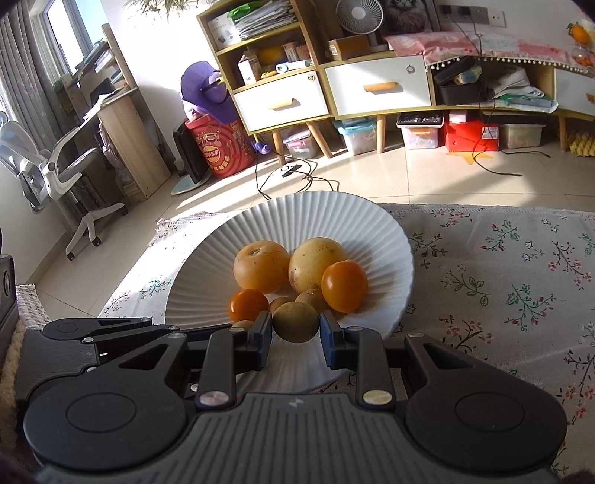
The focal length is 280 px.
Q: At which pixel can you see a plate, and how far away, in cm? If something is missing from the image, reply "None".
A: (208, 275), 26cm
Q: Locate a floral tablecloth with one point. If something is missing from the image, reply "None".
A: (502, 283)
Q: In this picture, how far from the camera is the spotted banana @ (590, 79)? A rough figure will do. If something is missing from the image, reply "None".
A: None
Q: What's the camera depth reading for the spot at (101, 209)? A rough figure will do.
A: Relative to the camera, the spot at (101, 209) sits at a depth of 151cm.
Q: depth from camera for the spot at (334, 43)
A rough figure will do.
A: Relative to the camera, the spot at (334, 43) sits at a depth of 74cm.
